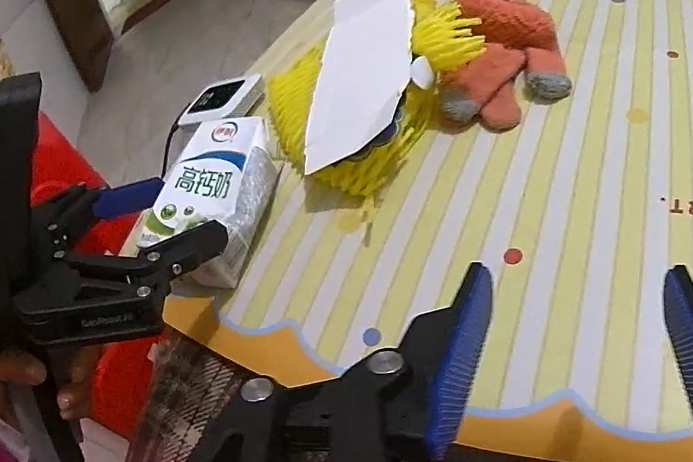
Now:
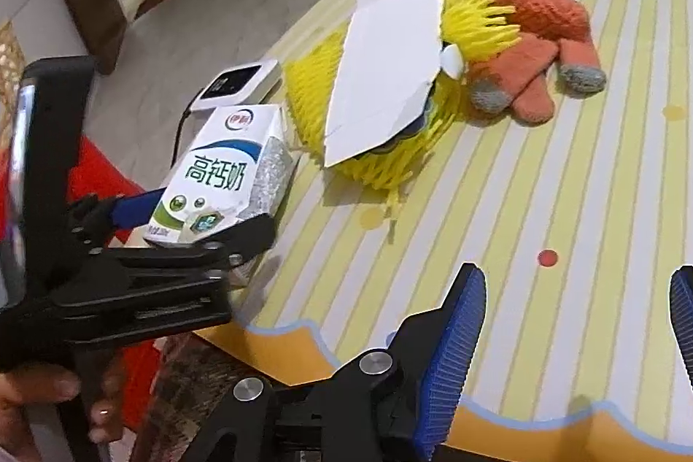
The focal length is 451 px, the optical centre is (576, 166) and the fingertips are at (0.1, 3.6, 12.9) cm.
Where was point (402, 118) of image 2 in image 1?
[374, 127]
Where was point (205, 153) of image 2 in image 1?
[193, 164]
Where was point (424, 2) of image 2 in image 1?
[395, 17]
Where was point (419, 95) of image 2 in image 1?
[390, 105]
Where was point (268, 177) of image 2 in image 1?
[252, 185]
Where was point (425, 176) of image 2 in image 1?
[399, 182]
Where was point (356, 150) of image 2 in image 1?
[333, 158]
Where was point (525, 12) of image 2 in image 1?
[493, 23]
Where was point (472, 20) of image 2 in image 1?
[440, 33]
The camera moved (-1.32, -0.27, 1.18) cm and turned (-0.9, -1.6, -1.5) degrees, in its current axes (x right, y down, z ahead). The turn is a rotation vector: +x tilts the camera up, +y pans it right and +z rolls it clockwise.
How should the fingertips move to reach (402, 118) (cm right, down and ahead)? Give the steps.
In image 1: (374, 127)
Lens distortion: too large to triangulate
Estimated depth ≈ 21.2 cm
Right of the camera ≈ -8.7 cm
Down from the camera ≈ -2.4 cm
From the fingertips = (right, down, depth) - fingertips = (-8.7, -2.4, 21.2) - (0.1, 3.6, 12.9) = (-8.8, -6.0, 8.3) cm
Would the fingertips close on that exact spot? no
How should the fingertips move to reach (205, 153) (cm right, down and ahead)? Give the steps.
In image 1: (193, 164)
Lens distortion: too large to triangulate
Estimated depth ≈ 20.1 cm
Right of the camera ≈ -22.2 cm
Down from the camera ≈ -0.8 cm
From the fingertips = (right, down, depth) - fingertips = (-22.2, -0.8, 20.1) - (0.1, 3.6, 12.9) = (-22.3, -4.4, 7.2) cm
Would the fingertips close on that exact spot? no
